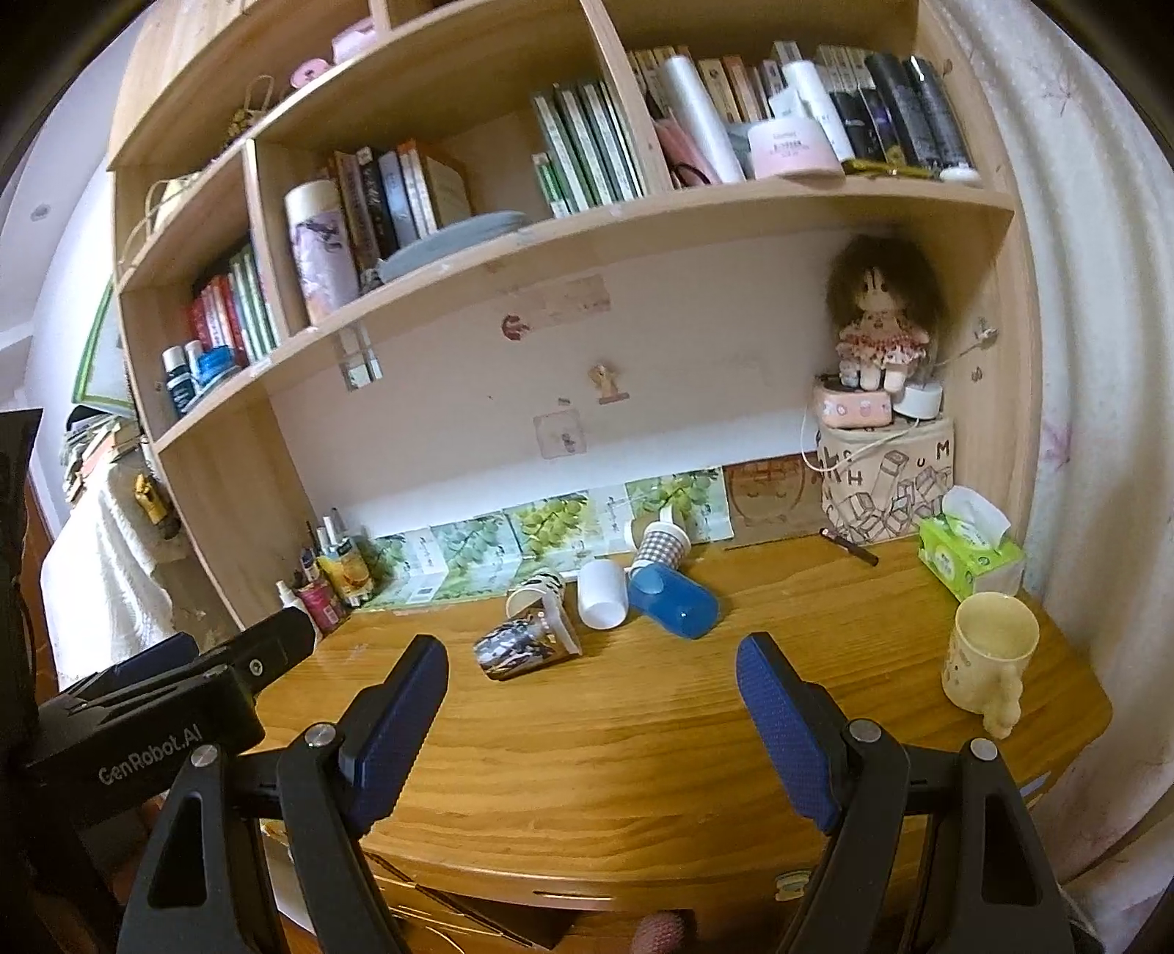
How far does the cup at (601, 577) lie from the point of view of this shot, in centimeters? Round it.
The cup at (601, 577) sits about 58 centimeters away.

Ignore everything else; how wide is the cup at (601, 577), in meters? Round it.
Somewhere near 0.06 meters.

